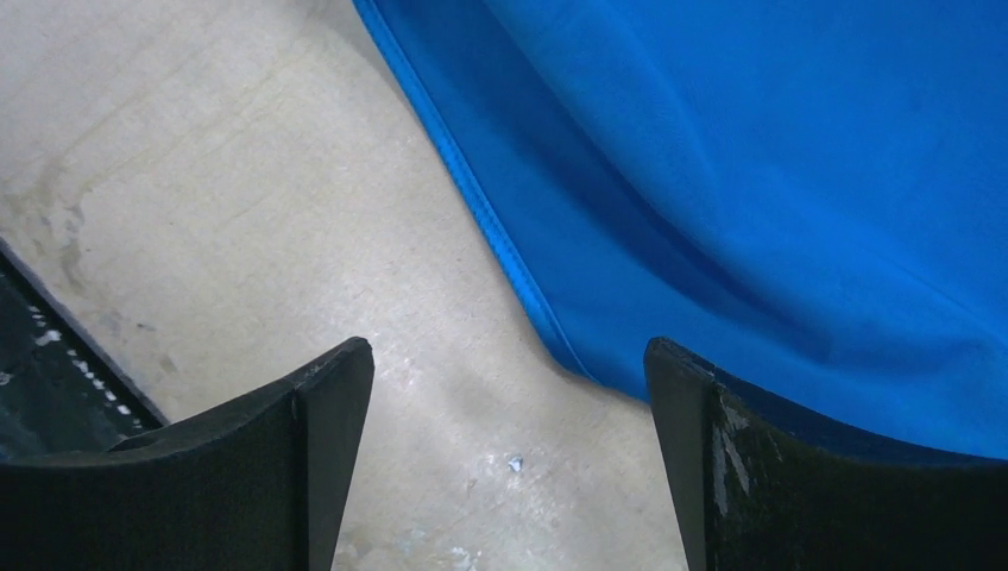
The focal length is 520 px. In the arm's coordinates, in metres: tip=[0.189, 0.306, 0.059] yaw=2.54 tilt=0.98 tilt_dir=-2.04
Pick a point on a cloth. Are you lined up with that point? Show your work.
Cloth: at (725, 159)
Going straight down, the gripper lands at: (536, 342)
Offset right in the image ~ 0.070 m
Offset up in the image ~ 0.065 m
Image right, in the arm's axes = (cos(yaw), sin(yaw)) = (cos(2.54), sin(2.54)) = (-0.824, 0.566)
Image up, in the arm's axes = (-sin(yaw), cos(yaw)) = (-0.566, -0.824)
Move = offset right * image right + offset up * image up = 0.070 * (-0.824, 0.566) + 0.065 * (-0.566, -0.824) = (-0.094, -0.014) m
Target = tip + move = (0.189, 0.306) + (-0.094, -0.014) = (0.095, 0.292) m
Length of the move = sqrt((-0.094)**2 + (-0.014)**2) = 0.095 m
Lined up (within 0.02 m)? 0.095 >= 0.02, so no
